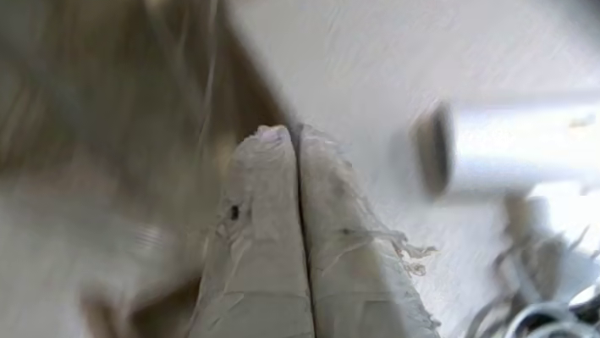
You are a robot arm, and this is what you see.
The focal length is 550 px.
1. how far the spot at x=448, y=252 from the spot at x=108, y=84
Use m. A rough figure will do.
Roughly 1.18 m
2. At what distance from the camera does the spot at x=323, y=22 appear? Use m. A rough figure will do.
Roughly 0.49 m
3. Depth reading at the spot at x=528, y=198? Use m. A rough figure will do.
Roughly 0.41 m
